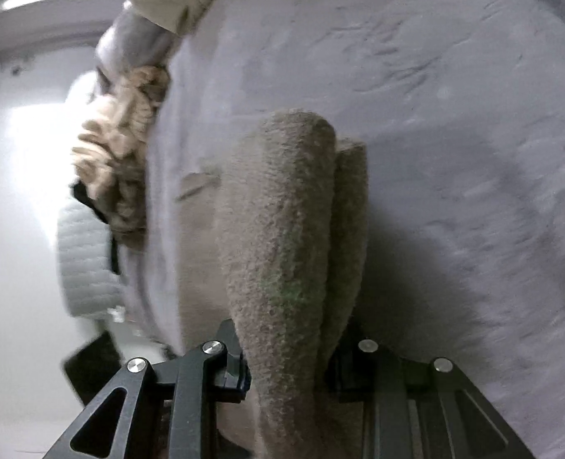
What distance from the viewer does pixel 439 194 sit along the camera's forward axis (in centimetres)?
8.3

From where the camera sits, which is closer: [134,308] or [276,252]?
[276,252]

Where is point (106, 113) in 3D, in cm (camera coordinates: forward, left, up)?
(65.7, 60.4, 39.7)

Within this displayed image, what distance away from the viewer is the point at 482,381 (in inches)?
2.60

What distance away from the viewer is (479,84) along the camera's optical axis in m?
0.063

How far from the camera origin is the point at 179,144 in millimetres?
373

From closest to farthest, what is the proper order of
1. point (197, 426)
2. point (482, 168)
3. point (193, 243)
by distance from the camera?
point (197, 426) → point (482, 168) → point (193, 243)

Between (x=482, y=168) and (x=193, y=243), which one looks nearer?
(x=482, y=168)

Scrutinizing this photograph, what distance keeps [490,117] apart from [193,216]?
20.9 cm

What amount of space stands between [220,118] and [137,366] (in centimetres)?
22.4

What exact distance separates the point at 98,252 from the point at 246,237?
149.3 cm

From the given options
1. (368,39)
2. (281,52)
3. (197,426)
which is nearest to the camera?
(197,426)

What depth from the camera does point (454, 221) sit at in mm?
80

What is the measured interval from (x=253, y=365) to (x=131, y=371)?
0.041 m

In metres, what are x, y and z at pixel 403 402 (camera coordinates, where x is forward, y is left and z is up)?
(0.051, -0.032, -0.046)

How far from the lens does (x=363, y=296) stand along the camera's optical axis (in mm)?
114

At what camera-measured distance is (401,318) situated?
0.099 m

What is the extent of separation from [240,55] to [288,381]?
0.241 meters

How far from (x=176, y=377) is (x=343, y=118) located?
0.425ft

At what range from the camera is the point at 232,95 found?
8.02 inches

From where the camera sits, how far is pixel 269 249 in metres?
0.071

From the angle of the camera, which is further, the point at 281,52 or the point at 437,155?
the point at 281,52

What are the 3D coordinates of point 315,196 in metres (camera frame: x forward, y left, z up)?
(0.073, -0.010, 0.010)
